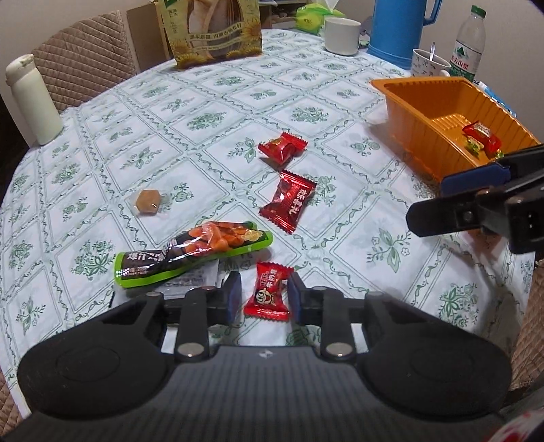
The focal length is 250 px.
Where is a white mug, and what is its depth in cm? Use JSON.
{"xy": [342, 35], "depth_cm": 43.7}
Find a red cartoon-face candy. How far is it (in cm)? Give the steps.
Location: (268, 292)
Edge pixels: (265, 319), (274, 262)
Apparent size = sqrt((274 - 265)^2 + (319 - 262)^2) = 58 px
Actual size ≈ 3.9 cm
Distance from the camera = focal length * actual size / apparent size = 250 * 3.9 / 58 = 16.8 cm
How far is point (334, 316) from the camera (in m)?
0.078
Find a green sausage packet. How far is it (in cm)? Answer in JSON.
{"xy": [190, 251], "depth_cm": 16.3}
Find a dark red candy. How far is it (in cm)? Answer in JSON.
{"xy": [289, 201], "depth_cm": 20.8}
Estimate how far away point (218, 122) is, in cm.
30.7
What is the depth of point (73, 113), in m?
0.388
